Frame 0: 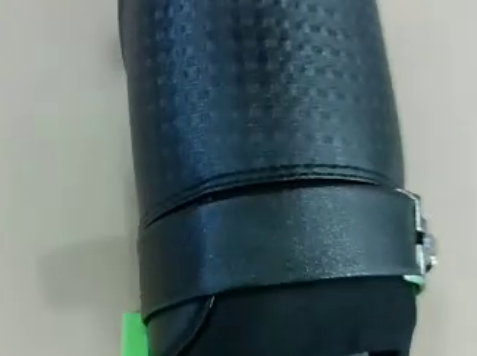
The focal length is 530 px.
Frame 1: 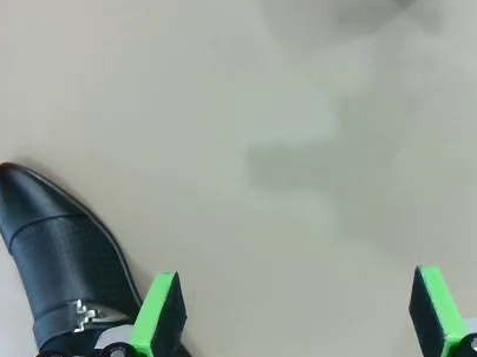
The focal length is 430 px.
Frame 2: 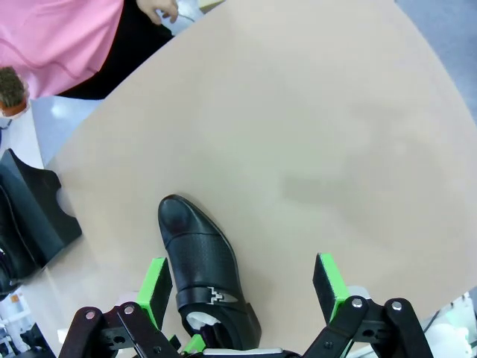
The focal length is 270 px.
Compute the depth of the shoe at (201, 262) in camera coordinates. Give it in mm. The shoe at (201, 262) sits about 355 mm away.
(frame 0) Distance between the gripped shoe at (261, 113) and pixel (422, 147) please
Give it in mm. About 171 mm.
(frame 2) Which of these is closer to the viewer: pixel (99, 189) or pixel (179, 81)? Pixel (179, 81) is nearer the lens.
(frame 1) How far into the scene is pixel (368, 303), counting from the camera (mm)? About 330 mm.
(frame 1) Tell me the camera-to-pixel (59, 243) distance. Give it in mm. I'd say 321 mm.
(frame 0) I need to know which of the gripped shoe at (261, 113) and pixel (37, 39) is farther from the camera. Pixel (37, 39), by depth.
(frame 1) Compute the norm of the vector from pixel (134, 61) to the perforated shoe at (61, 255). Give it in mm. Looks like 164 mm.
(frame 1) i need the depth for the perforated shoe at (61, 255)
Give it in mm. 318 mm.
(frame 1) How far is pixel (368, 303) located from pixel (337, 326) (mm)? Best guess: 34 mm.
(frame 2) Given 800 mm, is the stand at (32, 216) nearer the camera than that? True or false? true
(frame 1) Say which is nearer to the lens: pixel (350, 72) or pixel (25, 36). Pixel (350, 72) is closest.
